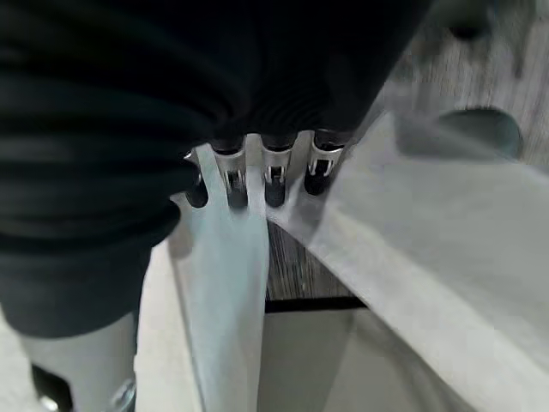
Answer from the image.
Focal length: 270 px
How far back from the lens is the spot at (329, 221) (cm)? Answer: 18.5 cm.
what depth is the spot at (336, 120) at
(in cm) Answer: 10.3 cm.
Determine whether the spot at (69, 347) or the spot at (63, 235) is closer to the camera. Answer: The spot at (63, 235).
